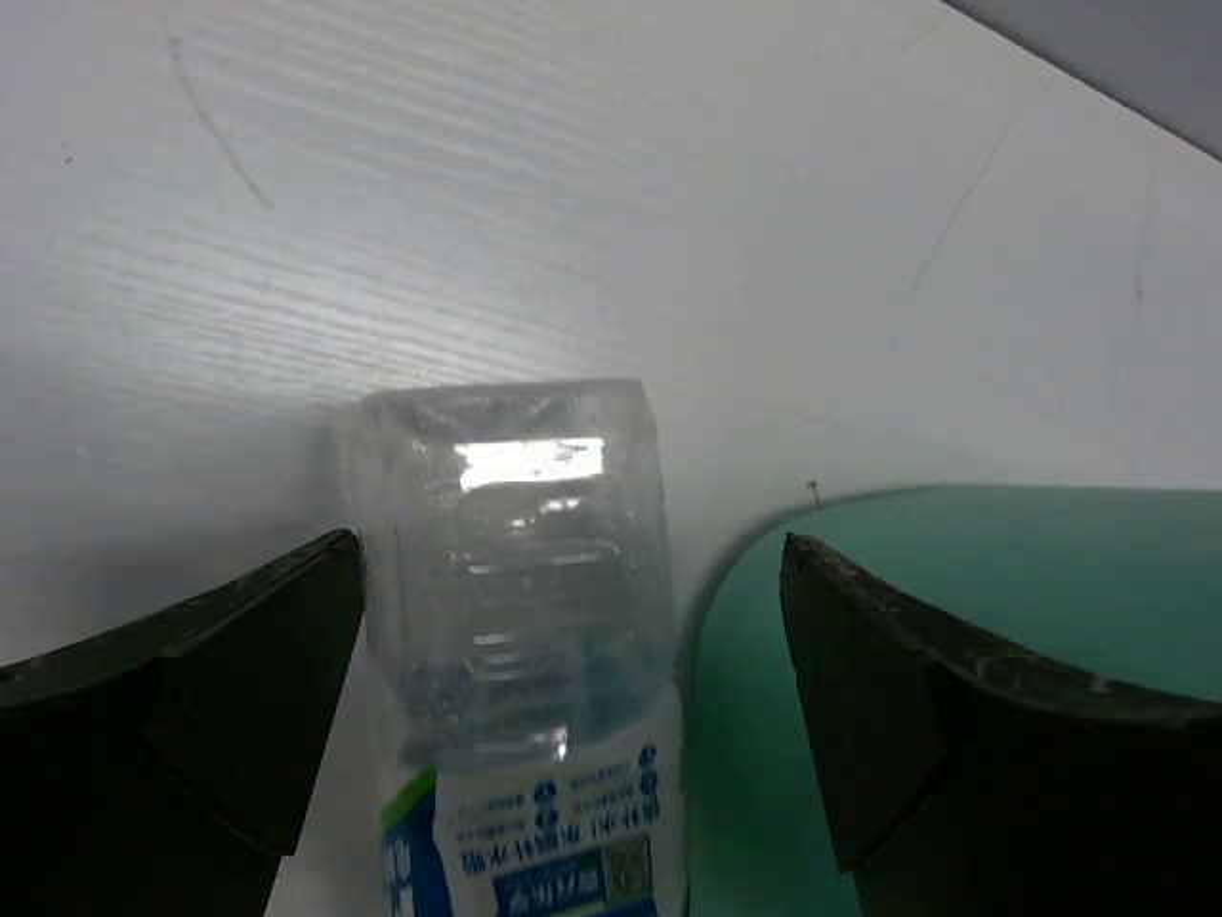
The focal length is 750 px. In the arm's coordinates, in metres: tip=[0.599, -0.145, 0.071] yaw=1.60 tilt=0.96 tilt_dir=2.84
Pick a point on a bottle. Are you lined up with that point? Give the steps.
Bottle: pixel (579, 774)
Spot straight below the gripper: (495, 530)
Gap right in the picture ~ -0.003 m
Gap up in the picture ~ -0.040 m
Picture right, in the arm's axes = (cos(yaw), sin(yaw)) = (cos(1.60), sin(1.60)) = (-0.029, 1.000)
Picture up, in the arm's axes = (-sin(yaw), cos(yaw)) = (-1.000, -0.029)
Move = gap right * picture right + gap up * picture up = -0.003 * (-0.029, 1.000) + (-0.040) * (-1.000, -0.029) = (0.040, -0.002) m
New position = tip + move = (0.599, -0.145) + (0.040, -0.002) = (0.639, -0.147) m
Distance to move = sqrt(0.040**2 + (-0.002)**2) = 0.040 m
Lined up (within 0.02 m)? 0.040 >= 0.02, so no
